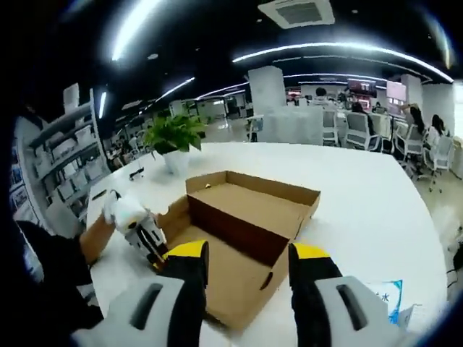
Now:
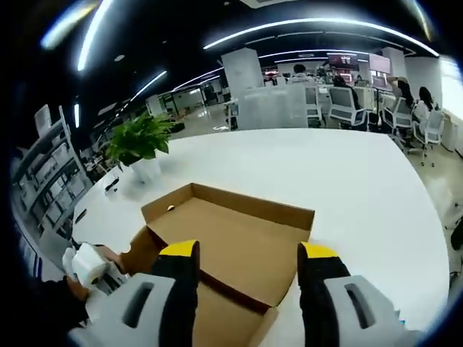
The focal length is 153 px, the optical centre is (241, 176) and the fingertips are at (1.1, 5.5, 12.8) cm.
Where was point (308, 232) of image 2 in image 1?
[312, 208]
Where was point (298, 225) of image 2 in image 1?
[304, 202]
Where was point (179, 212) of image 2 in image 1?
[214, 190]
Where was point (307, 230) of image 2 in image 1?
[311, 206]
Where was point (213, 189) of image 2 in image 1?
[244, 175]
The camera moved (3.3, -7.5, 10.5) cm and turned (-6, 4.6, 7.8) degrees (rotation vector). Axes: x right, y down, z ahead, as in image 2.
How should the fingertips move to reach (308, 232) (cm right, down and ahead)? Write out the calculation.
In image 1: (312, 208)
Lens distortion: too large to triangulate
Estimated depth ~ 22.4 cm
Right of the camera ~ 11.2 cm
Down from the camera ~ 9.2 cm
From the fingertips = (right, down, depth) - fingertips = (11.2, 9.2, 22.4) - (1.1, 5.5, 12.8) = (10.1, 3.7, 9.6) cm
Would closing now pinch that exact spot? no
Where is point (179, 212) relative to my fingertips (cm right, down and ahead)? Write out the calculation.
In image 1: (214, 190)
Lens distortion: too large to triangulate
Estimated depth ~ 31.6 cm
Right of the camera ~ -13.9 cm
Down from the camera ~ 7.9 cm
From the fingertips = (right, down, depth) - fingertips = (-13.9, 7.9, 31.6) - (1.1, 5.5, 12.8) = (-15.0, 2.4, 18.8) cm
Would closing now pinch that exact spot? no
